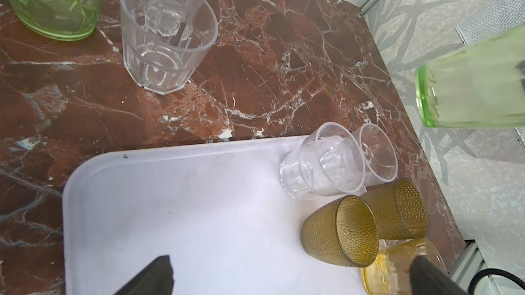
To be in line with the marble at (52, 104), the fingertips should slide 216 mm left.
Horizontally, the amber tumbler at (340, 235) is offset from the gripper to the right.
On the wrist cam picture, the marble at (52, 104) is away from where the fingers aim, vertically, by 16 mm up.
The axial distance from the jaws to the amber tumbler at (340, 235) is 118 mm.
In the gripper's forward direction, the gap from the tips to the marble at (52, 104) measures 145 mm.
